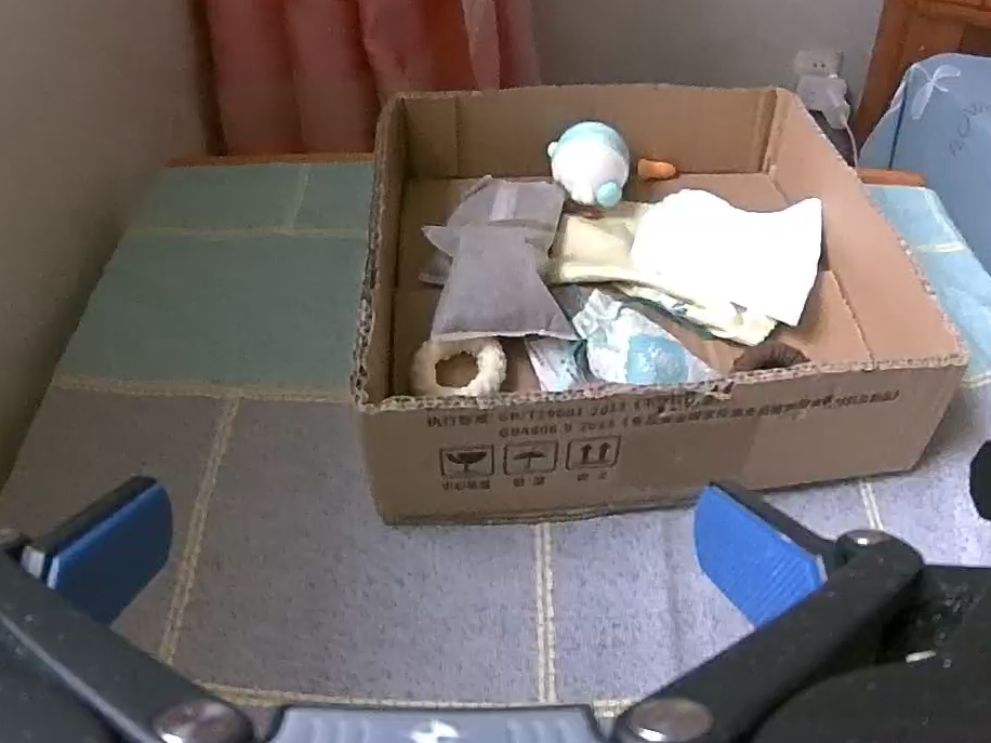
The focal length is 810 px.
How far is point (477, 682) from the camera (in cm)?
28.0
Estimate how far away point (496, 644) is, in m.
0.292
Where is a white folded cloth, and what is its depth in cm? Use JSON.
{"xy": [730, 240], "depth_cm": 44.3}
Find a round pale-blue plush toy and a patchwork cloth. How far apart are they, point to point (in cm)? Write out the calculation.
Round pale-blue plush toy: pixel (590, 159), depth ≈ 45.4 cm
Patchwork cloth: pixel (227, 304), depth ≈ 44.3 cm
Difference in the image plane ≈ 22.1 cm
Depth difference = 45.4 - 44.3 = 1.1 cm
Total distance = √(difference in the image plane² + depth difference²) = √(22.1² + 1.1²) = 22.1 cm
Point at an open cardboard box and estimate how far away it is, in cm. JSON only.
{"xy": [660, 445], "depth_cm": 30.2}
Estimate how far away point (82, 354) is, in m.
0.417
